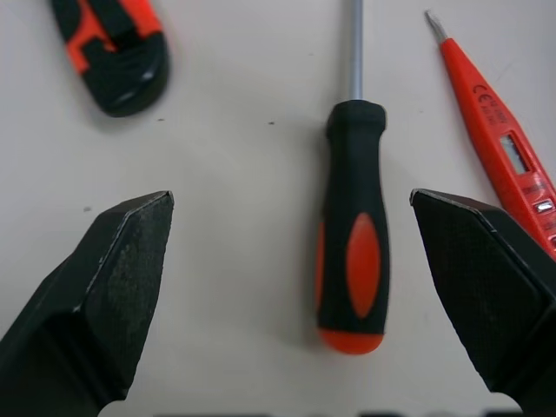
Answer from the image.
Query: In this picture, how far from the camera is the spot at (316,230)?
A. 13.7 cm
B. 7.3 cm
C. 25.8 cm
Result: A.
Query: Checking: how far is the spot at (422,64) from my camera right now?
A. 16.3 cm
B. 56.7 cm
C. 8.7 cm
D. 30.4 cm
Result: A.
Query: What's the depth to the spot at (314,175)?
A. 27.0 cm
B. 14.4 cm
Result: B.
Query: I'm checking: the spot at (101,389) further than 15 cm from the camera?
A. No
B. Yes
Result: A.
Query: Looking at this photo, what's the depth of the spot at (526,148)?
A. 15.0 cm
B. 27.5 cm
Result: A.
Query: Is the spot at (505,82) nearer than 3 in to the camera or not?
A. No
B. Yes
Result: A.
